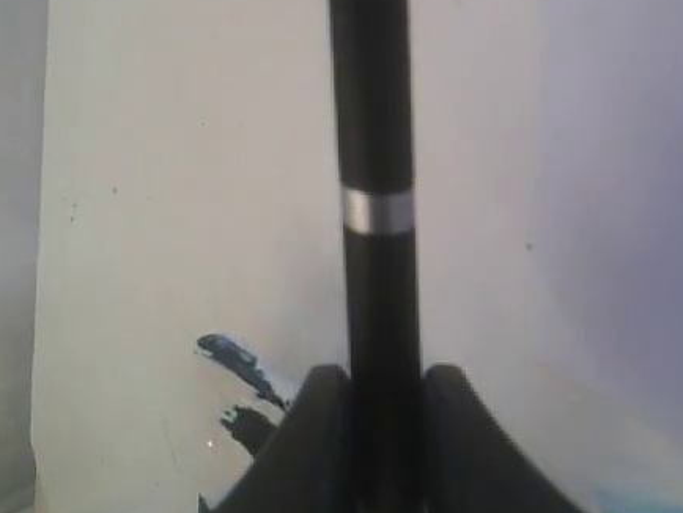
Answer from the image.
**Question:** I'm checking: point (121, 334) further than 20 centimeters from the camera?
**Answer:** Yes

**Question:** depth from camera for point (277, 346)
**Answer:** ~26.0 centimeters

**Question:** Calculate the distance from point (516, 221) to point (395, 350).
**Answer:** ~5.4 centimeters

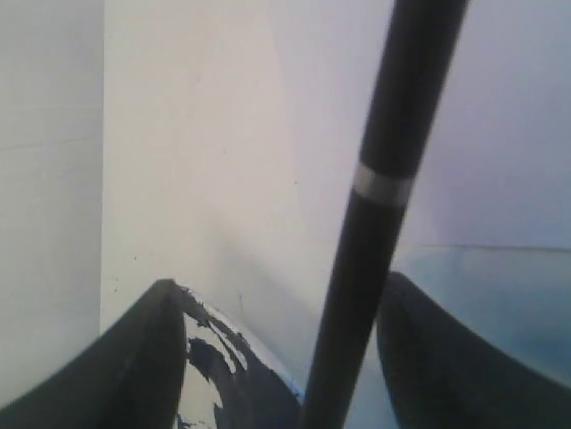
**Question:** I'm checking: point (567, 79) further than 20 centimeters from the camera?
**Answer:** No

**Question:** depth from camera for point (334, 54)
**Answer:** ~15.8 centimeters

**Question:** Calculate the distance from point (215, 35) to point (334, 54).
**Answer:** ~10.0 centimeters

